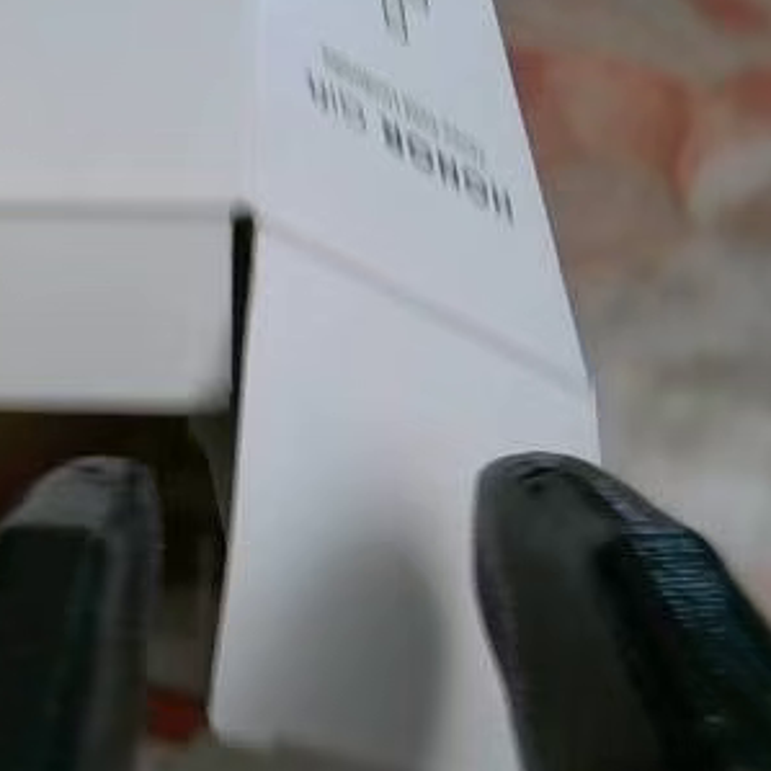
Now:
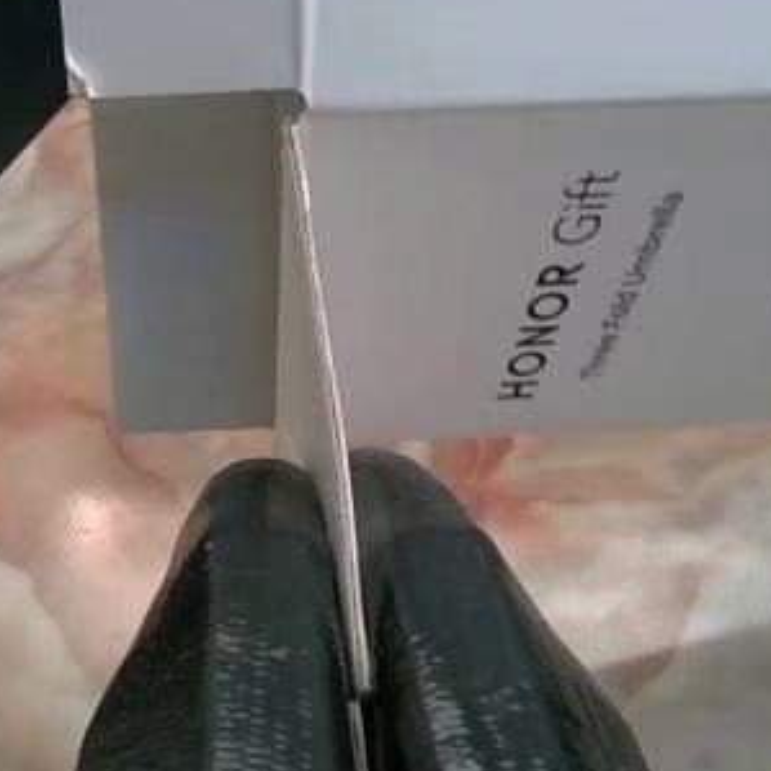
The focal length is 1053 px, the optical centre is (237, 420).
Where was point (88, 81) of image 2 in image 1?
moved
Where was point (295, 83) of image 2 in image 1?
moved
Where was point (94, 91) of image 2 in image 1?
moved
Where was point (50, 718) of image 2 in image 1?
out of view
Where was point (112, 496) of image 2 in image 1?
out of view
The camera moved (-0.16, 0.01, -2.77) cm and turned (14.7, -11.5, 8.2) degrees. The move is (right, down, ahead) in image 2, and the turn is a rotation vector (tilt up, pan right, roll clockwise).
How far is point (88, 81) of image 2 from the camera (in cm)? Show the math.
Match in image 1: it moved, so can't triangulate
Depth ≈ 10.4 cm
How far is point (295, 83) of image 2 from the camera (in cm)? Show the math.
Match in image 1: it moved, so can't triangulate
Depth ≈ 10.4 cm
